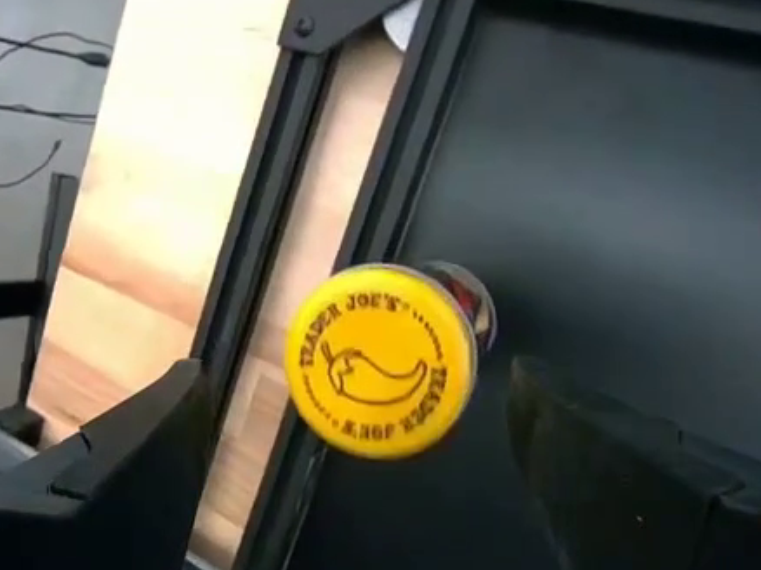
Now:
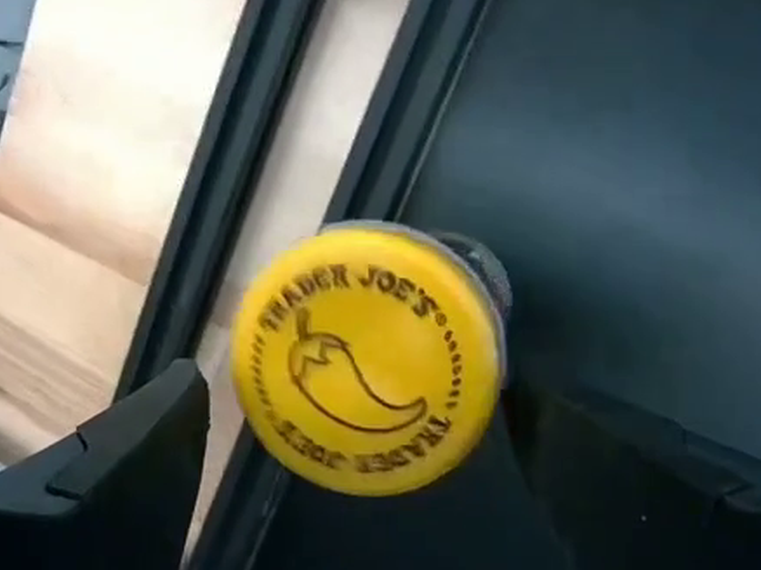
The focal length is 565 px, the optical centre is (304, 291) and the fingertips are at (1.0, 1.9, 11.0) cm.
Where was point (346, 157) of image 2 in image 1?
[350, 212]
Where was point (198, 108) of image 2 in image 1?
[233, 180]
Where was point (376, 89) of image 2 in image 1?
[371, 158]
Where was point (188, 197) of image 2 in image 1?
[226, 253]
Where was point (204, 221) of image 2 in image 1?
[239, 273]
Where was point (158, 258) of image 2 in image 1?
[204, 304]
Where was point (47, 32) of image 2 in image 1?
[112, 124]
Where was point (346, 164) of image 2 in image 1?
[351, 218]
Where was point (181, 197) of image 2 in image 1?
[221, 252]
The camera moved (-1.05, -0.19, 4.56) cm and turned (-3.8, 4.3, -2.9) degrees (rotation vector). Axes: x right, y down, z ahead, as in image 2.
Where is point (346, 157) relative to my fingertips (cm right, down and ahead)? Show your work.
Match in image 1: (350, 212)
Lens distortion: small
Corrected for the turn = (350, 212) rotated by (3.8, -4.3, 2.9) degrees = (313, 175)
Shift in x = 313 − 346 = -33 px
Pixels from centre = 313 − 304 = 9 px
Depth = (focal length × move right − pixels from centre × move ahead) / shift = (565 × (-1.05) − 9 × 4.56) / (-33) = (-593.25 − 41.04) / (-33) = -634.29 / (-33) = 19.2 cm
Right of the camera = (x − centre x) × depth / focal length = (346 − 304) × 19.2 / 565 = 1.4 cm
Down from the camera = (y − centre y) × depth / focal length = (157 − 291) × 19.2 / 565 = -4.6 cm
Offset = (right, down, depth) − fingertips = (1.4, -4.6, 19.2) − (1.0, 1.9, 11.0) = (0.4, -6.5, 8.2) cm
Would the fingertips close on that exact spot? no
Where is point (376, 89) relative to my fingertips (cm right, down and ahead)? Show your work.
Match in image 1: (371, 158)
Lens distortion: small
Corrected for the turn = (371, 158) rotated by (3.8, -4.3, 2.9) degrees = (337, 121)
Shift in x = 337 − 376 = -39 px
Pixels from centre = 337 − 304 = 33 px
Depth = (focal length × move right − pixels from centre × move ahead) / shift = (565 × (-1.05) − 33 × 4.56) / (-39) = (-593.25 − 150.48) / (-39) = -743.73 / (-39) = 19.1 cm
Right of the camera = (x − centre x) × depth / focal length = (376 − 304) × 19.1 / 565 = 2.4 cm
Down from the camera = (y − centre y) × depth / focal length = (89 − 291) × 19.1 / 565 = -6.8 cm
Offset = (right, down, depth) − fingertips = (2.4, -6.8, 19.1) − (1.0, 1.9, 11.0) = (1.4, -8.7, 8.1) cm
Would the fingertips close on that exact spot? no
